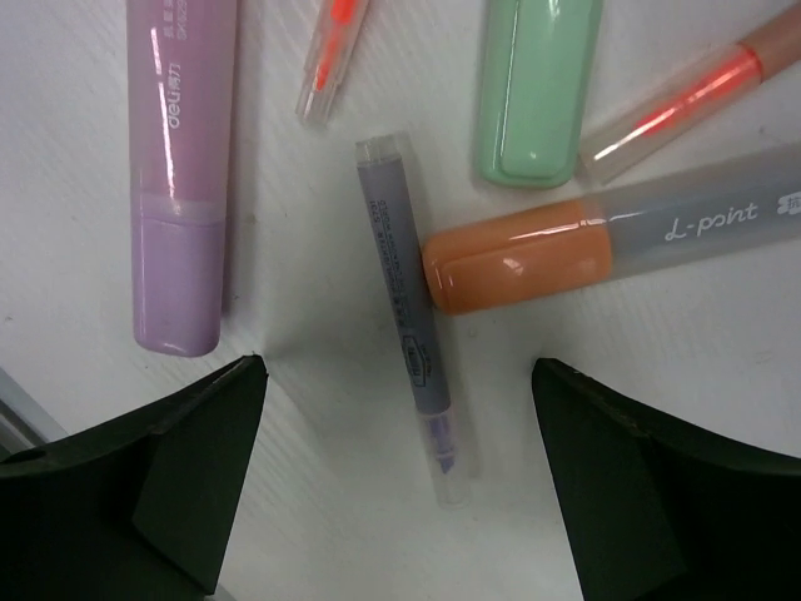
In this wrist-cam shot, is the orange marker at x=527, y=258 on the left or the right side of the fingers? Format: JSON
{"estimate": "right"}
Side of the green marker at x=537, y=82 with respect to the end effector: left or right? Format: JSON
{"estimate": "right"}
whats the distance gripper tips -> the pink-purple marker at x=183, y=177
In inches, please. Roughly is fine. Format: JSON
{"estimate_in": 3}
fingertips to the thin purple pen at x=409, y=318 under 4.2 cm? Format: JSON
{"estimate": true}
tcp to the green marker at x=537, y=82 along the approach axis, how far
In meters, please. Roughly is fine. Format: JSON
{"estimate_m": 0.02}
